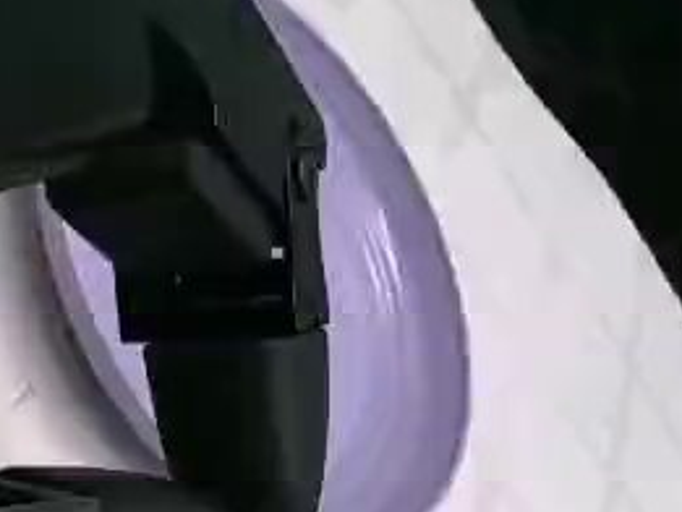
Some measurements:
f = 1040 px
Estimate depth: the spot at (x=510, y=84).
Around 60 cm.
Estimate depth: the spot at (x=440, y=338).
Around 40 cm.
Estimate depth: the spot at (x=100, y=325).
Around 27 cm.
